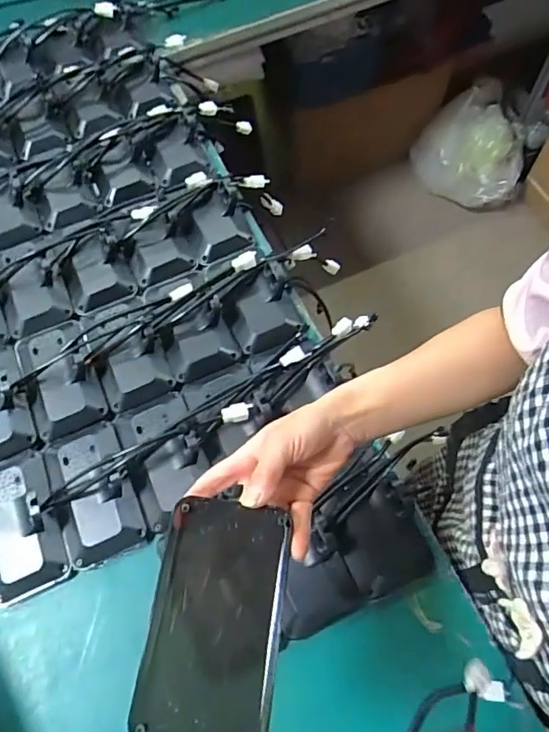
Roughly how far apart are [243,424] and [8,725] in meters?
0.40

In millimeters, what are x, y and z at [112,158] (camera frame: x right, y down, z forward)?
(-256, -328, 811)

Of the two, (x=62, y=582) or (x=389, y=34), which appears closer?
(x=62, y=582)

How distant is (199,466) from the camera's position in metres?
0.62

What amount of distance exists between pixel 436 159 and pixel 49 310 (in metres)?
1.29

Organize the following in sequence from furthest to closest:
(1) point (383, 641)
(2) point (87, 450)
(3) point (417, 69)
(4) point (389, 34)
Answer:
1. (3) point (417, 69)
2. (4) point (389, 34)
3. (2) point (87, 450)
4. (1) point (383, 641)

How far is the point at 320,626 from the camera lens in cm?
55.5

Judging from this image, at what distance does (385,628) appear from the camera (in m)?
0.56

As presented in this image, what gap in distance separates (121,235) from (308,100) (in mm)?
928

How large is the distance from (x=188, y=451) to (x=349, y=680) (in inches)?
11.75

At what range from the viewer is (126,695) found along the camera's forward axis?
544mm

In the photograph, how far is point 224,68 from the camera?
1.23 m

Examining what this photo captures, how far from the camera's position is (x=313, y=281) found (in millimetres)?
1595

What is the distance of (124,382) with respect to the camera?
0.67 metres

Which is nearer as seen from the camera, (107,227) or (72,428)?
(72,428)

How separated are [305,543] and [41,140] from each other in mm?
805

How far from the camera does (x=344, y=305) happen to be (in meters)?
1.62

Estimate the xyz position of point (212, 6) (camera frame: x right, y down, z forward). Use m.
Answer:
(-0.120, -0.692, 0.988)

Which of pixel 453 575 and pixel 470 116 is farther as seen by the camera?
pixel 470 116

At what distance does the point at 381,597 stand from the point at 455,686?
0.11 meters

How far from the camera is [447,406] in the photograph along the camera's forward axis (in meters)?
0.44

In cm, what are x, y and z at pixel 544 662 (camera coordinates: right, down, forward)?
(17.3, 18.9, 32.7)

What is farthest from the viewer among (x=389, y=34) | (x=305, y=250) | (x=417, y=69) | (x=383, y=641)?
(x=417, y=69)
